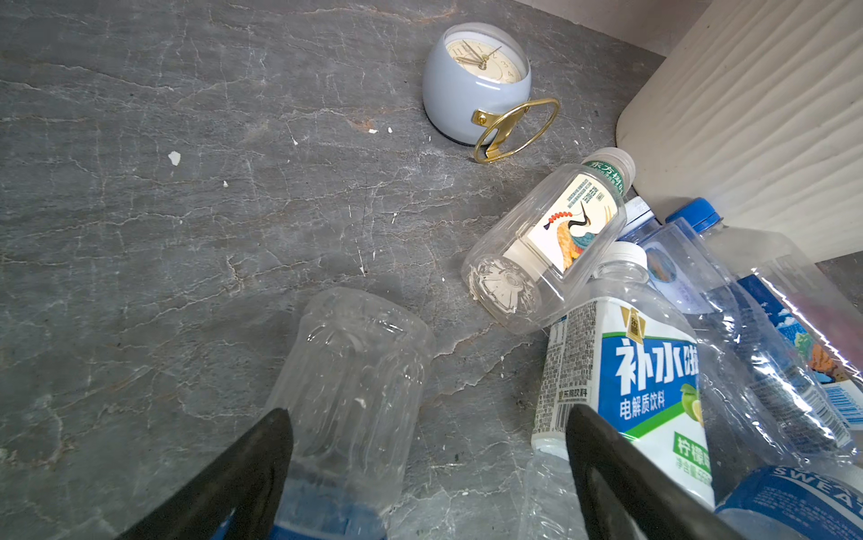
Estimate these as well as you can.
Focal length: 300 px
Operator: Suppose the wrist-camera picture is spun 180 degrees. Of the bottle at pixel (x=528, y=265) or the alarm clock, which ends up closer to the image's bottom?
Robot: the alarm clock
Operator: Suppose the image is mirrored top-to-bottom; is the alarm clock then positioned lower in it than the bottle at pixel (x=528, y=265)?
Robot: yes
